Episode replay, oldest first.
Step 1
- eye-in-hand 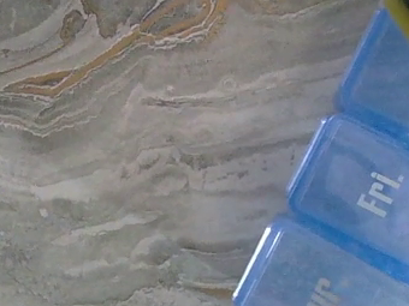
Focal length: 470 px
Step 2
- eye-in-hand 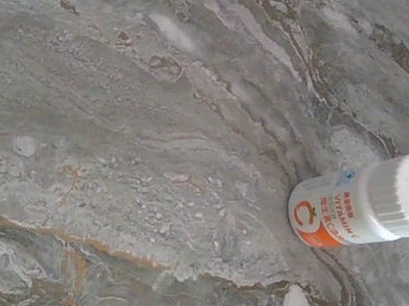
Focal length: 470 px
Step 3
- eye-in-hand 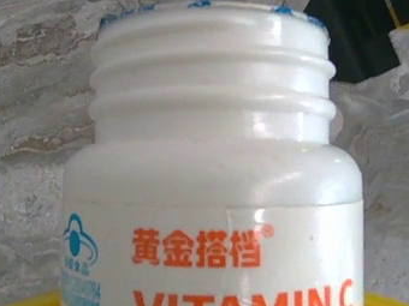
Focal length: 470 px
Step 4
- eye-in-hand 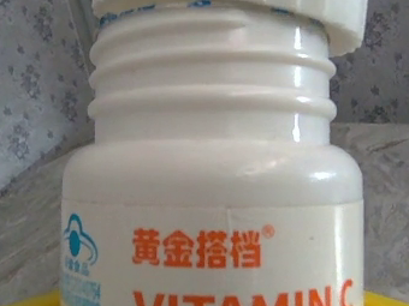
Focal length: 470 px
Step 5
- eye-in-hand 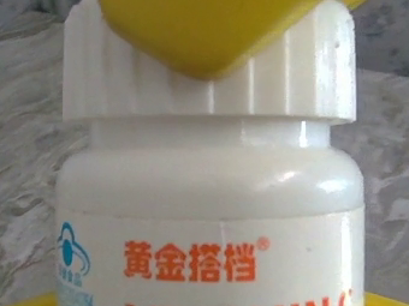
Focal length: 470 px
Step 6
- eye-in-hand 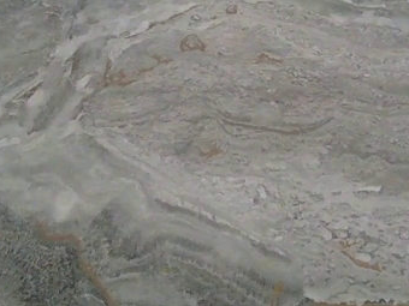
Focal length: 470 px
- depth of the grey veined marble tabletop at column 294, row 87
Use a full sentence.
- The grey veined marble tabletop at column 294, row 87 sits 0.223 metres from the camera.
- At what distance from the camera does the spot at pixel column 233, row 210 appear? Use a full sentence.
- The distance between the lens and the spot at pixel column 233, row 210 is 0.187 metres.
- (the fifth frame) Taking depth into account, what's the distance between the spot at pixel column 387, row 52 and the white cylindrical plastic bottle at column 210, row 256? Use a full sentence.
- The direct distance between the spot at pixel column 387, row 52 and the white cylindrical plastic bottle at column 210, row 256 works out to 0.626 metres.
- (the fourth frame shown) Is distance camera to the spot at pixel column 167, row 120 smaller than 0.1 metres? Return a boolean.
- True
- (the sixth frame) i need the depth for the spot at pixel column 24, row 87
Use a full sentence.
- The spot at pixel column 24, row 87 lies at roughly 0.253 metres from the camera.
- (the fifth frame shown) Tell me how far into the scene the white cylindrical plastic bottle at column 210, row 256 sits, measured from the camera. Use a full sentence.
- The camera's distance to the white cylindrical plastic bottle at column 210, row 256 comes out to 0.051 metres.
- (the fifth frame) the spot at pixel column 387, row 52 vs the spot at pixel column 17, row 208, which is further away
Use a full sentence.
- Between the spot at pixel column 387, row 52 and the spot at pixel column 17, row 208, the greater distance from the camera belongs to the spot at pixel column 387, row 52.
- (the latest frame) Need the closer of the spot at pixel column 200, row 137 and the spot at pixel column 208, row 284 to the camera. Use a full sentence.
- Of the spot at pixel column 200, row 137 and the spot at pixel column 208, row 284, the lower depth value goes to the spot at pixel column 208, row 284.
